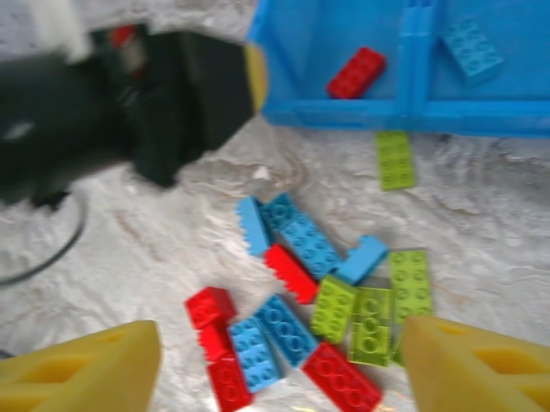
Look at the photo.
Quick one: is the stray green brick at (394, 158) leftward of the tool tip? no
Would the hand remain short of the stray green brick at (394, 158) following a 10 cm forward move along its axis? yes
